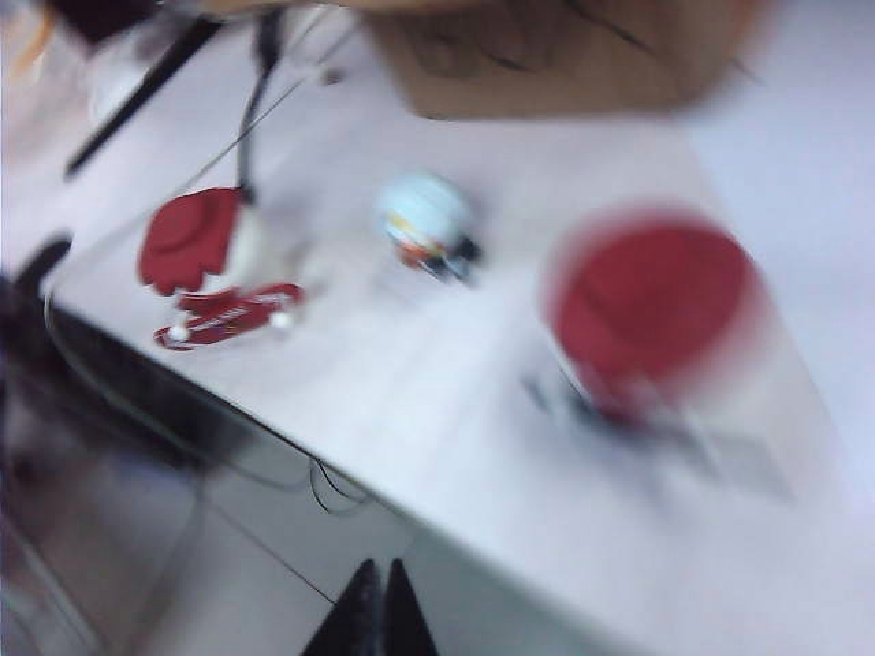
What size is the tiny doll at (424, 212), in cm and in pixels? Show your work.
Physical size ≈ 5.4 cm
Edge pixels: (407, 175), (455, 276)
Size in pixels = √((455 − 407)² + (276 − 175)²) = 112 px
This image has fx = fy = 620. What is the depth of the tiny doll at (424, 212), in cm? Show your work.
Distance from the camera = focal length × physical size / size in pixels = 620 × 5.4 / 112 = 29.9 cm
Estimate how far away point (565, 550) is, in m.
0.223
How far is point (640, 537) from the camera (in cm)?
21.6
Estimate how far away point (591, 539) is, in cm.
22.2
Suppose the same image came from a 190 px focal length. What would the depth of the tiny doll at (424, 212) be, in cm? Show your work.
Distance from the camera = focal length × physical size / size in pixels = 190 × 5.4 / 112 = 9.2 cm
